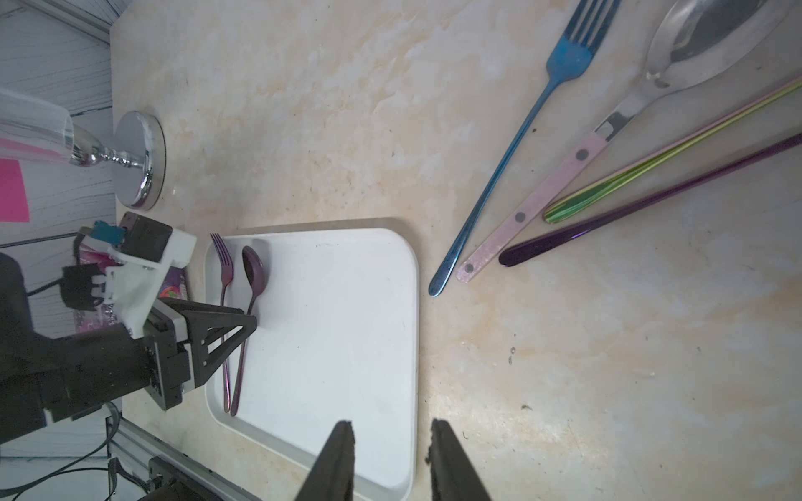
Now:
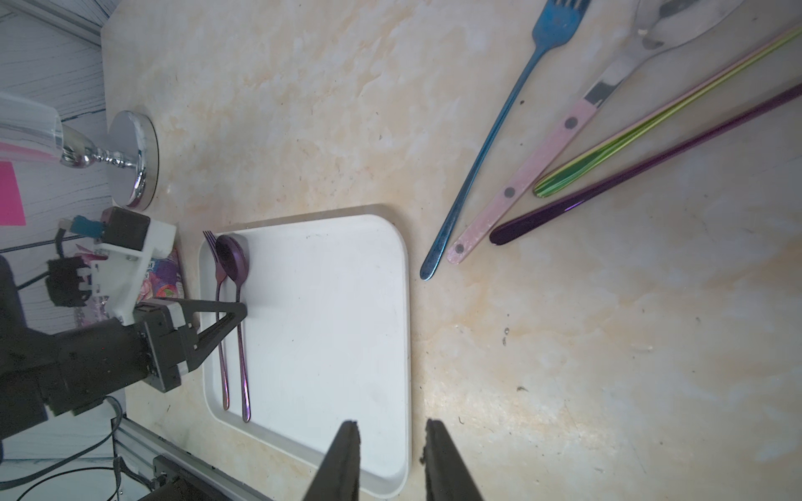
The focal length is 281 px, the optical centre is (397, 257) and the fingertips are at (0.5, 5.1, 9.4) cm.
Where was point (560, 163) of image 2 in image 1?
[570, 191]
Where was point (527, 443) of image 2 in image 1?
[530, 460]
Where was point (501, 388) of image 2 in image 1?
[506, 405]
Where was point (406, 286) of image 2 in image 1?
[416, 300]
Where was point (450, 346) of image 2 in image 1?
[457, 362]
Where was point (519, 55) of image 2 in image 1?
[533, 85]
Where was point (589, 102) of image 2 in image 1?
[599, 135]
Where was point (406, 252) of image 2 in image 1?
[417, 267]
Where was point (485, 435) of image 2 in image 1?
[489, 451]
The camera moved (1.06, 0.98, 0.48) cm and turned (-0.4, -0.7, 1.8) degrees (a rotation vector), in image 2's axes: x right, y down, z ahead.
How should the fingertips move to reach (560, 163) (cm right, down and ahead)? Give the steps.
Same point in image 1: (570, 191)
Lens distortion: small, but non-square pixels can throw off triangulation
Estimated depth ≈ 16.9 cm
Right of the camera ≈ 9.8 cm
Down from the camera ≈ -5.3 cm
Offset = (right, down, depth) - fingertips = (9.8, -5.3, 16.9) - (0.5, 5.1, 9.4) = (9.3, -10.4, 7.5) cm
Is that point where the fingertips would close? no
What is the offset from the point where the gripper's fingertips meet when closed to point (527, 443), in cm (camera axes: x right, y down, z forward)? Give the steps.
Same point in image 1: (530, 460)
Lens distortion: small
Without the rotation = (530, 460) rotated by (0.4, 0.7, -1.8) degrees = (540, 454)
Disparity in x = 540 - 527 = 13 px
Pixels from centre = 540 - 397 = 143 px
Depth = (focal length × move right - pixels from centre × move ahead) / disparity = (281 × 1.06 - 143 × 0.48) / 13 = (297.86 - 68.64) / 13 = 229.22 / 13 = 17.6 cm
Right of the camera ≈ 8.2 cm
Down from the camera ≈ 10.9 cm
Offset = (right, down, depth) - fingertips = (8.2, 10.9, 17.6) - (0.5, 5.1, 9.4) = (7.7, 5.8, 8.2) cm
Is that point where the fingertips would close? no
